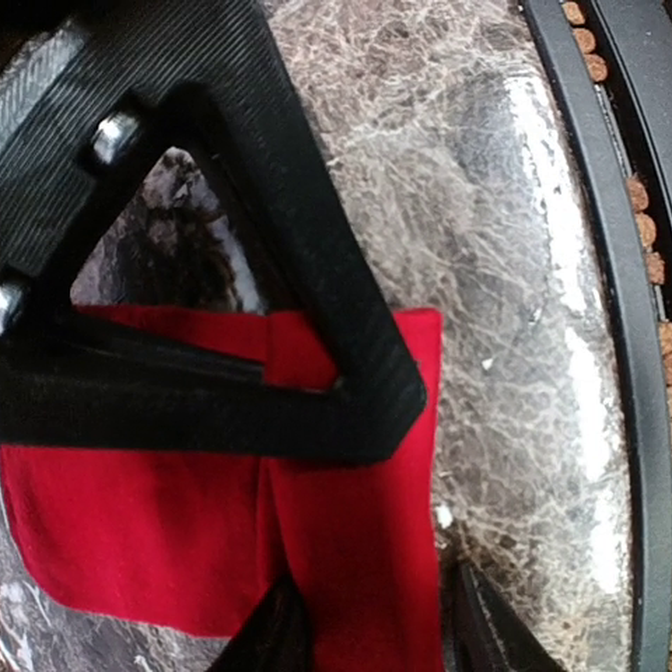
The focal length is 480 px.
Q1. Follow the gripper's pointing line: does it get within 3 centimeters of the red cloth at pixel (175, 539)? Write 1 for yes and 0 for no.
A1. 0

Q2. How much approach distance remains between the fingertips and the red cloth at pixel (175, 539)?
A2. Approx. 0.012 meters.

